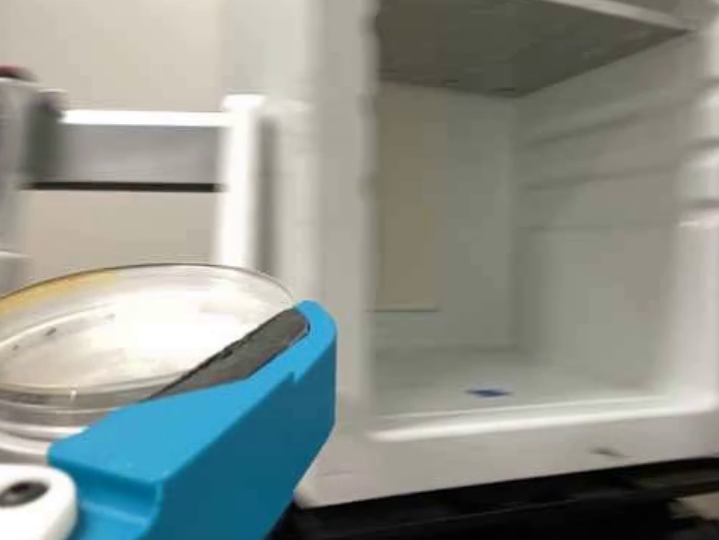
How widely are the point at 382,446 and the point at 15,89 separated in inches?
11.36

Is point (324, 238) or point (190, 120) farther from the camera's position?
point (190, 120)

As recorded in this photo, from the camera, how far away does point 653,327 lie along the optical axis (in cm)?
51.3

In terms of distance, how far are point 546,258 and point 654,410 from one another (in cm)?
23.3

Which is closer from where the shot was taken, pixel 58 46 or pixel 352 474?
pixel 352 474

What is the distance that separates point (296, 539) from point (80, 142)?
0.263 meters

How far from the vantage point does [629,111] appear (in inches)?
21.31

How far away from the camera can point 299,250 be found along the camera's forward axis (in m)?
0.358

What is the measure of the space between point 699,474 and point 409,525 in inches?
8.51

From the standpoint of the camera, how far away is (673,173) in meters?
0.496

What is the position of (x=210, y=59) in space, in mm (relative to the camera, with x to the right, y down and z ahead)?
(-154, -219, 701)

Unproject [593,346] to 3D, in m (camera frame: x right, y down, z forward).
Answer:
(0.206, 0.068, 0.577)

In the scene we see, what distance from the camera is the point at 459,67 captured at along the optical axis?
594 millimetres

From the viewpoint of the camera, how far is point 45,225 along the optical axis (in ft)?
2.591

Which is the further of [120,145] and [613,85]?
[613,85]

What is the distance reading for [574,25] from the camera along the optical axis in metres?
0.476

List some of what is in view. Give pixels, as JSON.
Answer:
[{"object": "dish", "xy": [90, 343]}]

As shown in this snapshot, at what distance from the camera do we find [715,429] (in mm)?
456
